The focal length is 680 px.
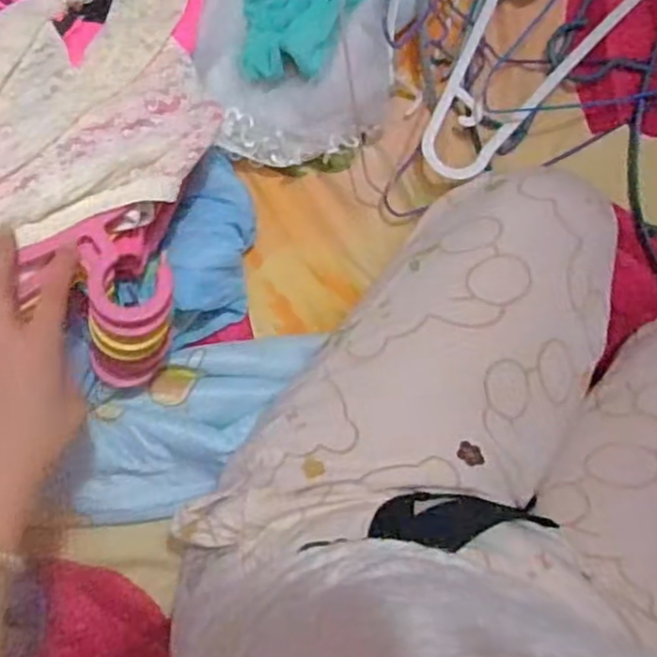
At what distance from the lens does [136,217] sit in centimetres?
49.1

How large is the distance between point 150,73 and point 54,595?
47.1 cm

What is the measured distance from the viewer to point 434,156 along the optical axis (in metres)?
0.592

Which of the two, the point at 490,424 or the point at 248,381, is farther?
the point at 248,381

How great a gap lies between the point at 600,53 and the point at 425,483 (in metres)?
0.405

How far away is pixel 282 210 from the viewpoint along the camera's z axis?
63.4 centimetres

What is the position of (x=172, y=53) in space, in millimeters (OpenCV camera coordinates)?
(-131, -232, 527)

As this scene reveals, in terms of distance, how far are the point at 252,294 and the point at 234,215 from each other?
0.084 metres

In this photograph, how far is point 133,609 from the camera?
642mm

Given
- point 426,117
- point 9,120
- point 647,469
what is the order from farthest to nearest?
1. point 426,117
2. point 647,469
3. point 9,120

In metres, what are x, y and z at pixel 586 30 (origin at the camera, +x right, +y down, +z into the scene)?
(0.228, -0.270, 0.607)

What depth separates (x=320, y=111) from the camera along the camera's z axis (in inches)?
22.65

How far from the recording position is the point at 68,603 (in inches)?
24.95

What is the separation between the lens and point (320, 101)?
1.873 feet

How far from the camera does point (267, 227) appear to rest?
637mm

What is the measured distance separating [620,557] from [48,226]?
461 mm

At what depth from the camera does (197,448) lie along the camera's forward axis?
61.4 cm

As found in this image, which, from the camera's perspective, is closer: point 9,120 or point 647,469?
point 9,120

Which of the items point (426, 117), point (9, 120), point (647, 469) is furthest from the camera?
point (426, 117)

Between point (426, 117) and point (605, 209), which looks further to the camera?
point (426, 117)

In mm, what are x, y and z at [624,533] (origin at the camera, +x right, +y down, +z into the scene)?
(199, 134, 536)

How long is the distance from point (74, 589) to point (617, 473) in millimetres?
462

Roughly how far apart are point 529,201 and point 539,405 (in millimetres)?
148
